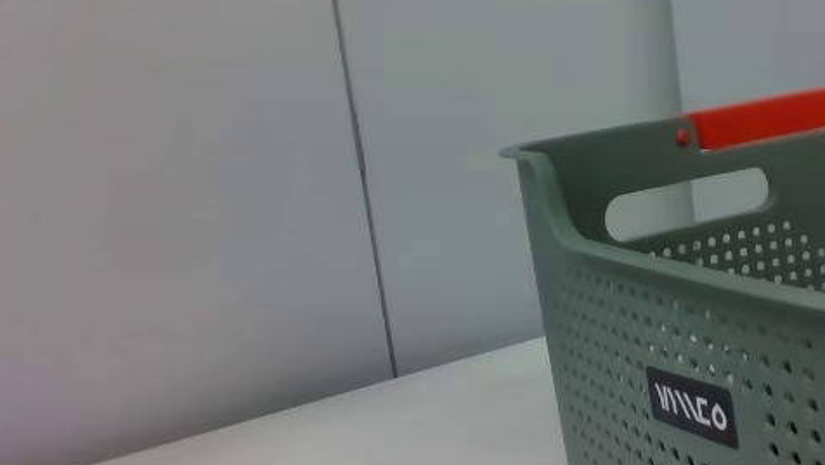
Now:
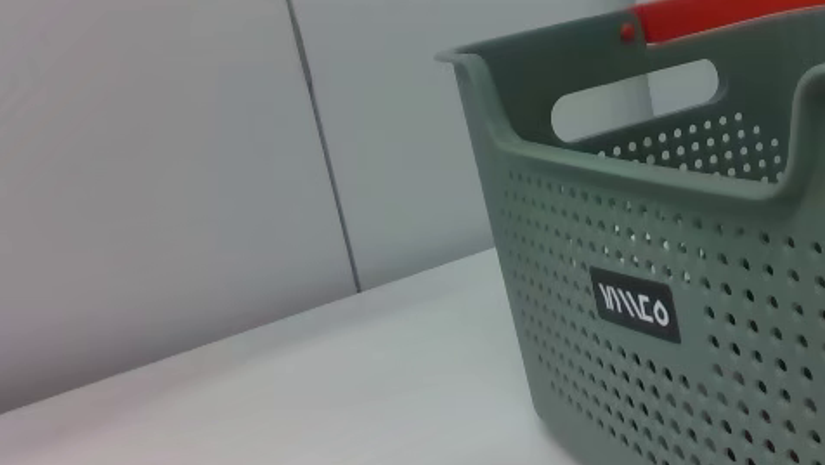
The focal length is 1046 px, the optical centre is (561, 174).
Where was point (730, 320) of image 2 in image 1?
[792, 428]
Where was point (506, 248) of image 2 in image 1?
[558, 343]
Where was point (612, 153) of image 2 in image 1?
[663, 254]
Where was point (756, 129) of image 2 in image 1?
[804, 238]
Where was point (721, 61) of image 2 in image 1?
[773, 170]
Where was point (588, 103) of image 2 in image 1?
[636, 203]
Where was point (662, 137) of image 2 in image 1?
[712, 242]
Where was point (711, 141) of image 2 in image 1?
[759, 247]
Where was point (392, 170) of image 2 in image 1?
[437, 258]
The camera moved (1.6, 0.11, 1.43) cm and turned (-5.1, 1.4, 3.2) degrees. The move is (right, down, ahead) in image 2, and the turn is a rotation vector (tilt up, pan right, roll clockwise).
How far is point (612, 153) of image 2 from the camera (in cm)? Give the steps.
In image 1: (663, 254)
Lens distortion: small
With the camera's turn undone = (663, 254) rotated by (5.1, -1.4, -3.2) degrees = (639, 156)
Disparity in x = 639 − 612 = 27 px
Pixels from centre = 639 − 561 = 78 px
Depth = (focal length × move right − pixels from centre × move ahead) ÷ disparity = (1046 × 1.6 − 78 × 1.43) ÷ 27 = (1673.6 − 111.54) ÷ 27 = 1562.06 ÷ 27 = 57.9 cm
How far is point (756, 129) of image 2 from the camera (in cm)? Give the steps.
In image 1: (804, 238)
Lens distortion: small
With the camera's turn undone = (804, 238) rotated by (5.1, -1.4, -3.2) degrees = (778, 132)
Disparity in x = 778 − 756 = 22 px
Pixels from centre = 778 − 561 = 217 px
Depth = (focal length × move right − pixels from centre × move ahead) ÷ disparity = (1046 × 1.6 − 217 × 1.43) ÷ 22 = (1673.6 − 310.31) ÷ 22 = 1363.29 ÷ 22 = 62.0 cm
